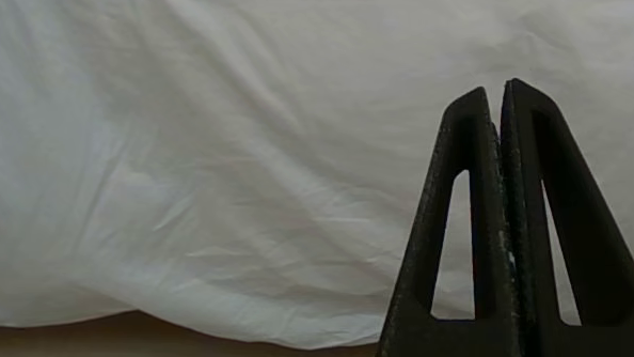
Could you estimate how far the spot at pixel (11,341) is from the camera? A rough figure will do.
97cm.
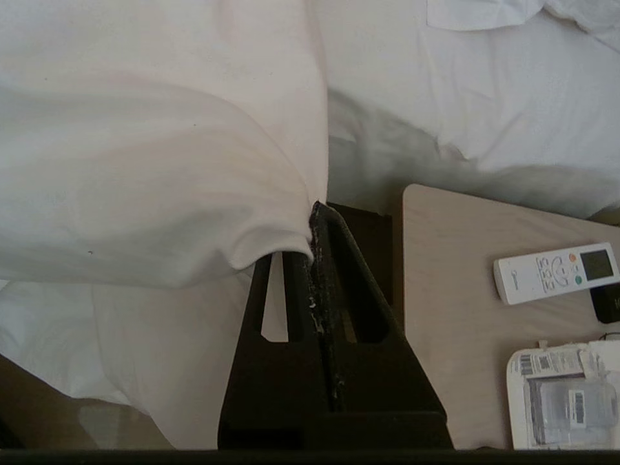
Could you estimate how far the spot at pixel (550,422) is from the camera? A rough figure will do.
44cm.
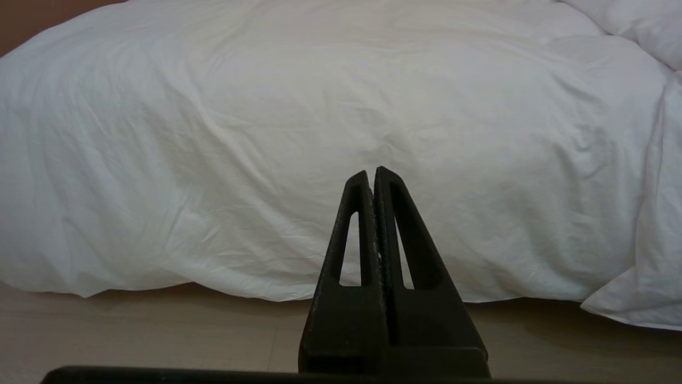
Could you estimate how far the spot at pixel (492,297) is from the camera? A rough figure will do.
64cm.
